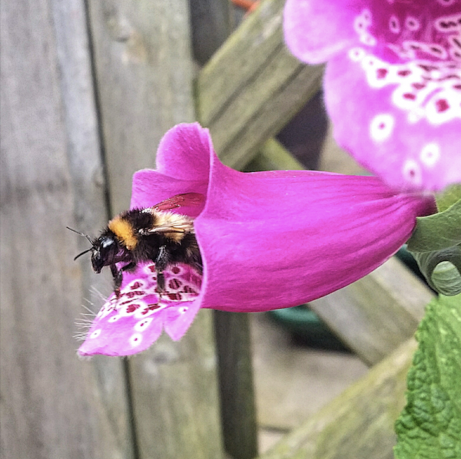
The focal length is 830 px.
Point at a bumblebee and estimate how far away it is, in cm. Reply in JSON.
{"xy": [148, 240], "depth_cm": 11.8}
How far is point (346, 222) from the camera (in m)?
0.104
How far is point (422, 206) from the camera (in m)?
0.105
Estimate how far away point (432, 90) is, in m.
0.082
